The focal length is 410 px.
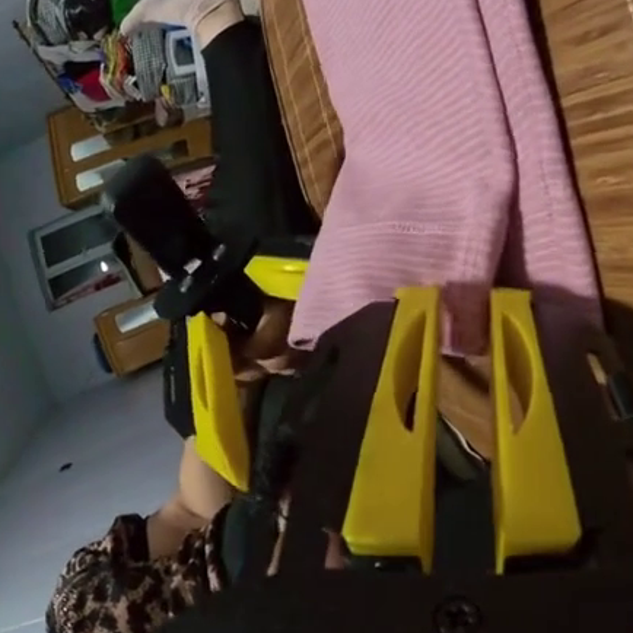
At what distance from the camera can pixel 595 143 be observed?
0.12 meters

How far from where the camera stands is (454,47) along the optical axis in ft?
0.49

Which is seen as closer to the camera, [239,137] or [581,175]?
[581,175]

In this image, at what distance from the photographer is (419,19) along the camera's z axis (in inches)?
6.34

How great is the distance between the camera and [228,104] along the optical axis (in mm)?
568

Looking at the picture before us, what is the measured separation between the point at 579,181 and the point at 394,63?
0.392ft

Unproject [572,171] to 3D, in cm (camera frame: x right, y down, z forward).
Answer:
(9.5, -5.8, 13.0)

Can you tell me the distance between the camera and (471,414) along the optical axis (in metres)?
0.31

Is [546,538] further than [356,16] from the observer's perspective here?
No

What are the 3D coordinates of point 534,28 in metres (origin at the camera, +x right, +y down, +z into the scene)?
(0.074, -0.114, 0.120)

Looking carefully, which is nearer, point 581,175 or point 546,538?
point 546,538

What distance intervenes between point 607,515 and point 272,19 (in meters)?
0.50

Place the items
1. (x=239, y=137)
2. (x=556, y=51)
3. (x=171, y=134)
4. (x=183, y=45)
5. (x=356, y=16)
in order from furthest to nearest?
1. (x=171, y=134)
2. (x=183, y=45)
3. (x=239, y=137)
4. (x=356, y=16)
5. (x=556, y=51)

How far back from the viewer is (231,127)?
54.5cm

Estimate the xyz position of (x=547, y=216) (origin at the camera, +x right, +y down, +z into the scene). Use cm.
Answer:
(9.0, -4.1, 14.1)

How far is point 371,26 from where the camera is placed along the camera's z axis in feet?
0.64

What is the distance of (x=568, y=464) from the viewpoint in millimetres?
61

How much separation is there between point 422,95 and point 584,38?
89mm

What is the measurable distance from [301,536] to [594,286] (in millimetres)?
141

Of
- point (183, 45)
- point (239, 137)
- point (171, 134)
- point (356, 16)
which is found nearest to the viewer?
point (356, 16)

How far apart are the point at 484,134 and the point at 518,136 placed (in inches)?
0.69

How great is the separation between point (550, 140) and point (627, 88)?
37 mm

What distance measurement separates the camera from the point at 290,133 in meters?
0.44
